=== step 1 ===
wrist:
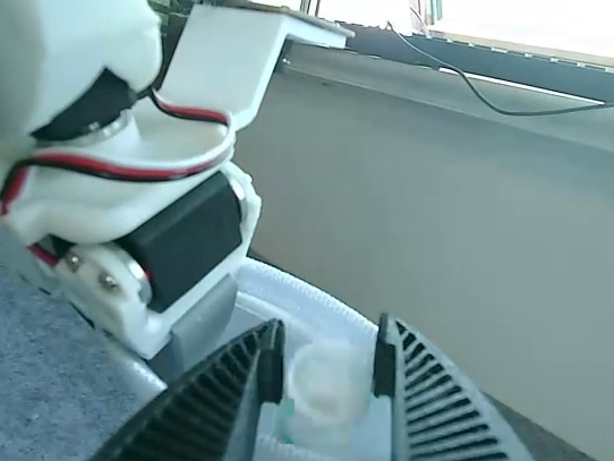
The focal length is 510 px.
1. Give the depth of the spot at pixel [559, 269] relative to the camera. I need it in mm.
About 407 mm from the camera.
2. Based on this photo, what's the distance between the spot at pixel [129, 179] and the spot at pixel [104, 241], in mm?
About 15 mm, straight-line.
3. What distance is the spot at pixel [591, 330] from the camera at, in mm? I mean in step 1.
The spot at pixel [591, 330] sits about 395 mm away.
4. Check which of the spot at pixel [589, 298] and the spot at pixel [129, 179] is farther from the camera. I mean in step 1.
The spot at pixel [589, 298] is deeper.
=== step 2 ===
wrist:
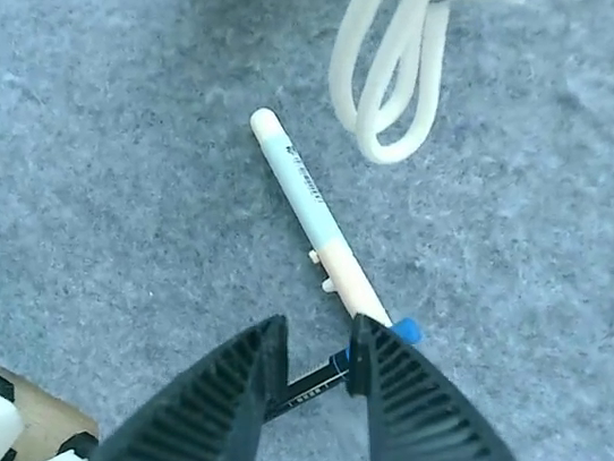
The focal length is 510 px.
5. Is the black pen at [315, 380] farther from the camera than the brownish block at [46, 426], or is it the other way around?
That would be the brownish block.
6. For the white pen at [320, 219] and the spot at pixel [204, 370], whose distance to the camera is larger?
The white pen at [320, 219] is the farther one.
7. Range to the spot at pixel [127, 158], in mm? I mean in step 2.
The spot at pixel [127, 158] sits about 227 mm away.
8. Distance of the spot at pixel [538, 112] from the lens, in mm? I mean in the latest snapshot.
It's 187 mm away.
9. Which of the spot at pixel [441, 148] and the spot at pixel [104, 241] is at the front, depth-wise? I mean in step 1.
Looks like the spot at pixel [104, 241].
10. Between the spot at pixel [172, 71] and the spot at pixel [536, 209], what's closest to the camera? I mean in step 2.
That would be the spot at pixel [536, 209].
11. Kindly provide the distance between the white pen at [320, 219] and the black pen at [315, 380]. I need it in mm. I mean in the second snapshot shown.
I get 60 mm.
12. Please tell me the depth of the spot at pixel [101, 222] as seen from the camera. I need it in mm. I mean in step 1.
About 110 mm.
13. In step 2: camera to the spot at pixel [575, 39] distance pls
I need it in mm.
Maybe 188 mm.
